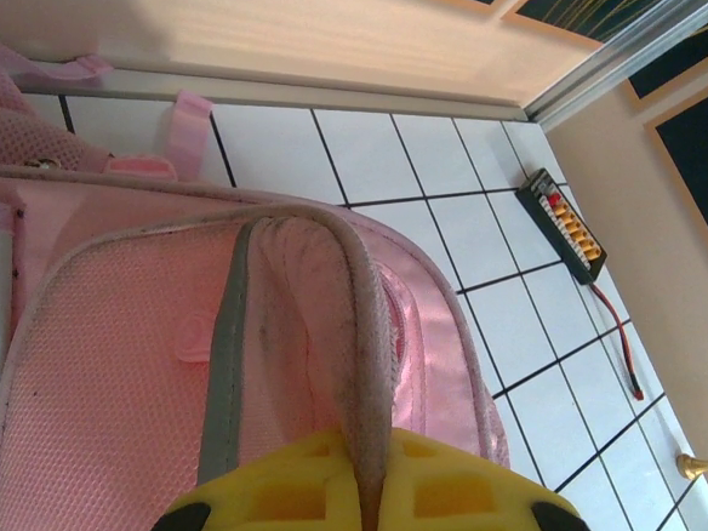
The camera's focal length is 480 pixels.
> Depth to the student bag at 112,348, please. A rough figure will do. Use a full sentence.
The image puts the student bag at 112,348 at a depth of 194 mm.
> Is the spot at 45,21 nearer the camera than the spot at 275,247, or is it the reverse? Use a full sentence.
Of the spot at 45,21 and the spot at 275,247, the shallower in depth is the spot at 275,247.
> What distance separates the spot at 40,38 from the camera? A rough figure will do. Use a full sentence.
From where the picture was taken, the spot at 40,38 is about 310 mm away.
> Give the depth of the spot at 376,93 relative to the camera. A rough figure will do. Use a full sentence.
In camera coordinates, the spot at 376,93 has a depth of 504 mm.
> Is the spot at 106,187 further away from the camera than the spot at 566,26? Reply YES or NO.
NO
